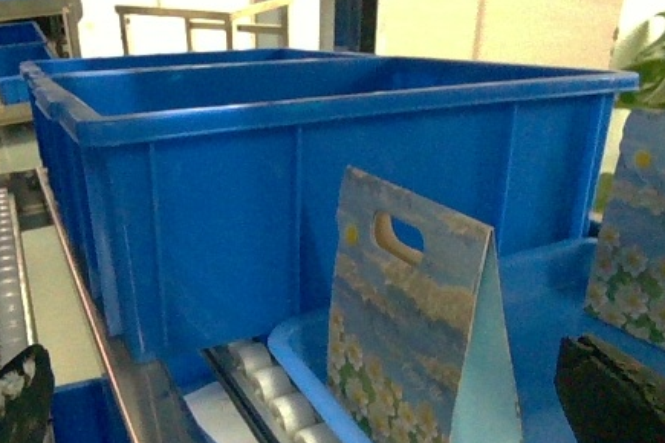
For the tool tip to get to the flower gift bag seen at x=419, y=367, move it 7 cm right, 15 cm down and 16 cm forward.
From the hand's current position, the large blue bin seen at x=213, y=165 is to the left.
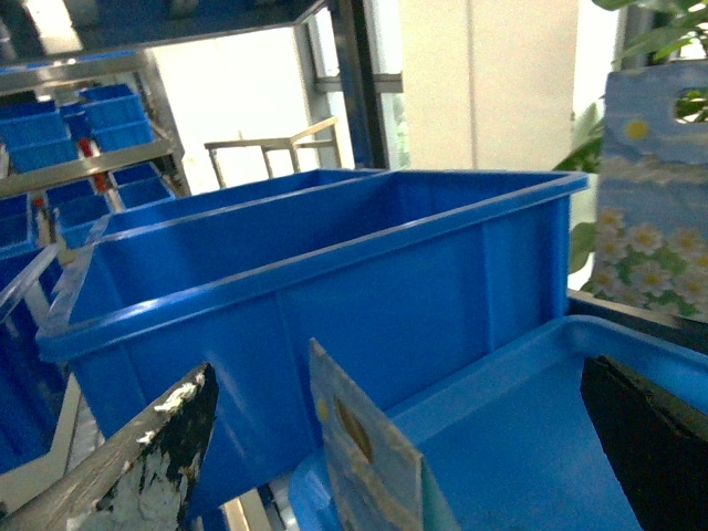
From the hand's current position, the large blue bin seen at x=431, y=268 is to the right.
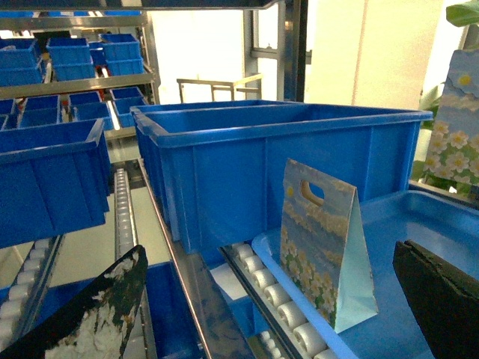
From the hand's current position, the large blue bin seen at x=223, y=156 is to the left.
